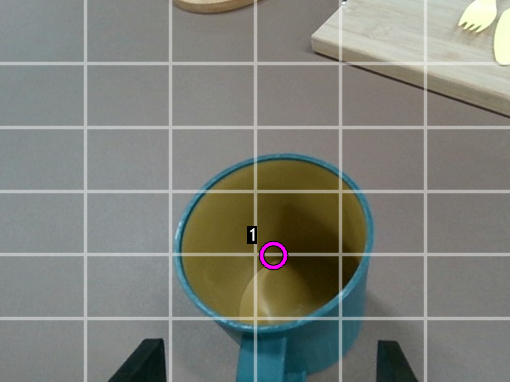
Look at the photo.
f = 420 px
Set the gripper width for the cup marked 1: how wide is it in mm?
66 mm.
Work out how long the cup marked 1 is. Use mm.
117 mm.
